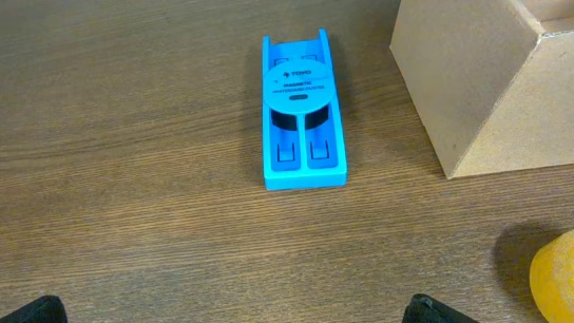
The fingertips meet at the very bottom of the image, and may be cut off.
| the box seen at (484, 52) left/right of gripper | right |
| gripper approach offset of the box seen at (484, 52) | 107 millimetres |
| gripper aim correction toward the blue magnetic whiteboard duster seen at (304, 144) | right 43 millimetres / up 2 millimetres |
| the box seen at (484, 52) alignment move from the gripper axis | right 121 millimetres / up 60 millimetres |
